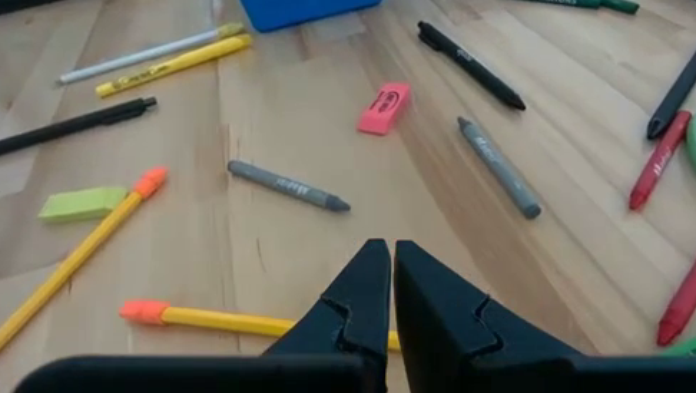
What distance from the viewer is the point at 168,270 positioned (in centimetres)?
24.3

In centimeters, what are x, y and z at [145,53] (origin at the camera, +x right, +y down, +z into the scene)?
(-18.8, -13.3, 42.7)

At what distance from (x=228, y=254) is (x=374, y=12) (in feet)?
0.957

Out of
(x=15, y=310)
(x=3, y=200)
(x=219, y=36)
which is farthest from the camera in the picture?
(x=219, y=36)

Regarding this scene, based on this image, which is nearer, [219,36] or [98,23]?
[219,36]

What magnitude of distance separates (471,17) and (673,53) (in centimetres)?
15.4

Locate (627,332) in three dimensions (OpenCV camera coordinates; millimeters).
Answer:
(112, 54, 185)

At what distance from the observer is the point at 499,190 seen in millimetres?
249

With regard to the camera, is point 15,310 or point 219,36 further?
point 219,36

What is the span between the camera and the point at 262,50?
1.334 ft

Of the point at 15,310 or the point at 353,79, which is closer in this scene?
the point at 15,310

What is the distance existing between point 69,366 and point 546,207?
0.772 feet

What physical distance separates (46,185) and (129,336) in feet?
0.513

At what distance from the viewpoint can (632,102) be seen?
0.935 feet

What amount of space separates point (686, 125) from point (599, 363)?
281mm

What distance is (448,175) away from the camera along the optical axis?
0.861ft

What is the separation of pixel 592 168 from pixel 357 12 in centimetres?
27.7

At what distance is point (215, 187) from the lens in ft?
0.935

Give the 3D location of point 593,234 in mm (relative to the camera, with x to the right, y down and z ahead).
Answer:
(117, 18, 220)

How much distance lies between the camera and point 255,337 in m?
0.208

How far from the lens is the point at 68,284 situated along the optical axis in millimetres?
245

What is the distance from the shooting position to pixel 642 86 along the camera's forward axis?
29.5cm

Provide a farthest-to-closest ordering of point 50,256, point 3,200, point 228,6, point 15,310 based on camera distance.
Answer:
point 228,6
point 3,200
point 50,256
point 15,310
